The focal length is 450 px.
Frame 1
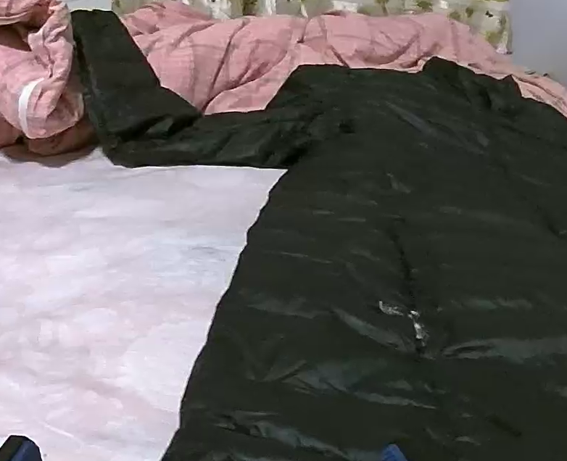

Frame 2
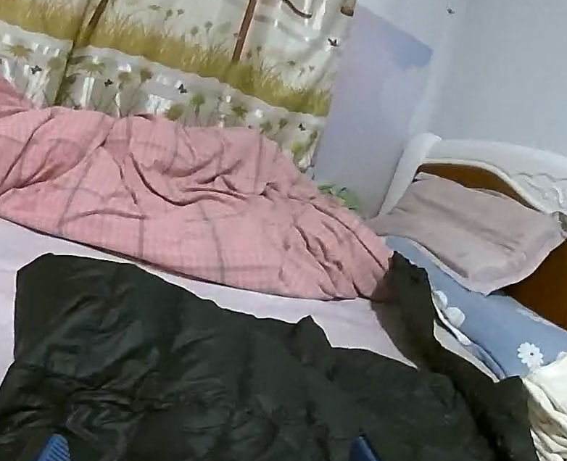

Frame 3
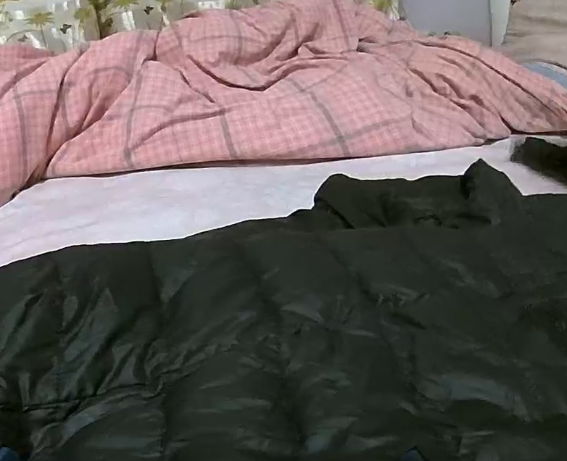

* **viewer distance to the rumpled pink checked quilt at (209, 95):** 22 inches
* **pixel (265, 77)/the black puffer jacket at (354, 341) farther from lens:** Pixel (265, 77)
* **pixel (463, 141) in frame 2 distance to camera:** 60 inches
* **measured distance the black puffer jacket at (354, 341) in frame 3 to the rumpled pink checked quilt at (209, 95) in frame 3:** 18 inches
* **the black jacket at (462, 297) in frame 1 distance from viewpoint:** 10 inches
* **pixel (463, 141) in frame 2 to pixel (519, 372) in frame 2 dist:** 40 inches
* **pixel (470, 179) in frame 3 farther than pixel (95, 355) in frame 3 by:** 7 inches
